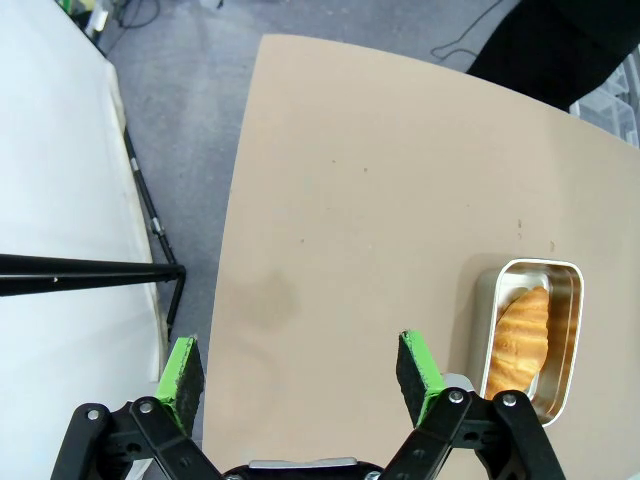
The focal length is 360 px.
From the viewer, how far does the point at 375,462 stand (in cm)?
34.7

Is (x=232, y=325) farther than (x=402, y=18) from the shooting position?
No

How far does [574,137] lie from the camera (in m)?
0.378

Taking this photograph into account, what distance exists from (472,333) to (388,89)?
0.911 ft

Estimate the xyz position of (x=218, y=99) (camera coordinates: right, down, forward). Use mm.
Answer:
(-353, -557, 1255)

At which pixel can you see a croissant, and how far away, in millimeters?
(521, 330), 328 millimeters

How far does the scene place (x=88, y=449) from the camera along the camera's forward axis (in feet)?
0.235

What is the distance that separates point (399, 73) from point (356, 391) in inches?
13.56

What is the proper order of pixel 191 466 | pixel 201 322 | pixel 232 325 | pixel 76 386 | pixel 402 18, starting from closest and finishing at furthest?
pixel 191 466
pixel 232 325
pixel 76 386
pixel 201 322
pixel 402 18

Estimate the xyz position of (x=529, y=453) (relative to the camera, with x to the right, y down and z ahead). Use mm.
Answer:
(55, 52, 70)

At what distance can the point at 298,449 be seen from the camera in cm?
34.3

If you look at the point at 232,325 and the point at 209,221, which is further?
the point at 209,221

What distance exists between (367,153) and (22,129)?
78.9 cm

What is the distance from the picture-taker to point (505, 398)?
9.3cm

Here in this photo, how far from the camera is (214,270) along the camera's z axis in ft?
4.015

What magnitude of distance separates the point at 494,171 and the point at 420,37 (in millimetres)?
1304

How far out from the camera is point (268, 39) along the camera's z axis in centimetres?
35.7

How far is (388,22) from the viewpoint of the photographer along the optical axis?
4.375ft
